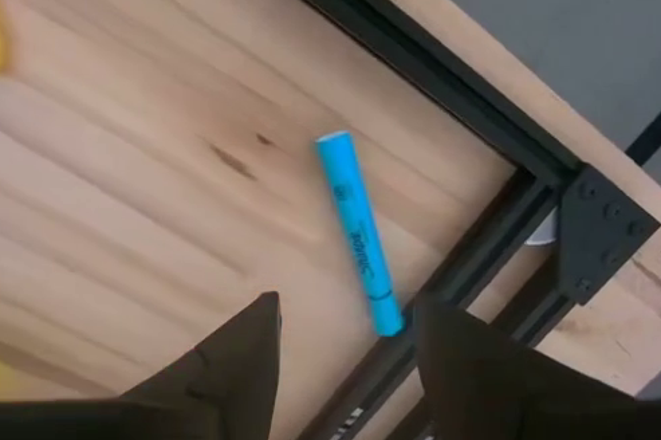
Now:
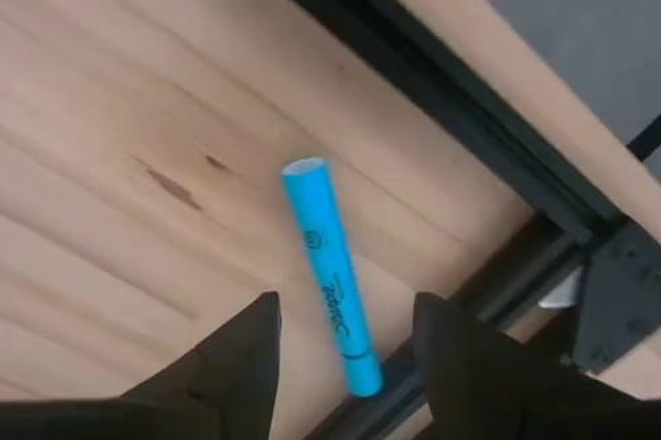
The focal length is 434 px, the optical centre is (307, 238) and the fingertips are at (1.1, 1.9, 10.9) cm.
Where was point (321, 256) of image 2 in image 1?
[349, 206]
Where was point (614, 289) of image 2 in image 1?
[584, 224]
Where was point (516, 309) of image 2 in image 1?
[508, 246]
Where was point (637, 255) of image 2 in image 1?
[597, 193]
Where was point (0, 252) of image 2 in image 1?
[96, 222]
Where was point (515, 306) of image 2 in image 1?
[507, 243]
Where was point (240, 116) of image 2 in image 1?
[283, 102]
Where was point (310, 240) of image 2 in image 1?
[339, 194]
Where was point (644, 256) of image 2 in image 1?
[602, 194]
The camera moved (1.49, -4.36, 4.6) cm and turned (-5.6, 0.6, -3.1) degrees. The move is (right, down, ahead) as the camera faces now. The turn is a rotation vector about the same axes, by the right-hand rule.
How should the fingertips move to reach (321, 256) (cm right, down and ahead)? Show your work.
In image 1: (349, 206)
Lens distortion: small
Without the rotation = (349, 206) rotated by (5.6, -0.6, 3.1) degrees = (348, 165)
Shift in y = 165 - 256 = -91 px
Pixels from centre = 165 - 238 = -73 px
Depth = (focal length · move down - pixels from centre · move ahead) / shift = (434 · (-4.36) - (-73) · 4.6) / (-91) = (-1892.24 - (-335.8)) / (-91) = -1556.44 / (-91) = 17.1 cm
Right of the camera = (x - centre x) · depth / focal length = (321 - 307) · 17.1 / 434 = 0.6 cm
Down from the camera = (y - centre y) · depth / focal length = (256 - 238) · 17.1 / 434 = 0.7 cm
From the fingertips = (right, down, depth) - fingertips = (0.6, 0.7, 17.1) - (1.1, 1.9, 10.9) = (-0.5, -1.2, 6.2) cm
Between the fingers? no
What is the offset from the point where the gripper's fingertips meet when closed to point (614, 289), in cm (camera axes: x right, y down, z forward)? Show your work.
In image 1: (584, 224)
Lens distortion: small
Without the rotation = (584, 224) rotated by (5.6, -0.6, 3.1) degrees = (581, 196)
Shift in y = 196 - 289 = -93 px
Pixels from centre = 196 - 238 = -42 px
Depth = (focal length · move down - pixels from centre · move ahead) / shift = (434 · (-4.36) - (-42) · 4.6) / (-93) = (-1892.24 - (-193.2)) / (-93) = -1699.04 / (-93) = 18.3 cm
Right of the camera ≈ 13.1 cm
Down from the camera ≈ 2.2 cm
From the fingertips = (right, down, depth) - fingertips = (13.1, 2.2, 18.3) - (1.1, 1.9, 10.9) = (12.0, 0.3, 7.4) cm
Between the fingers? no
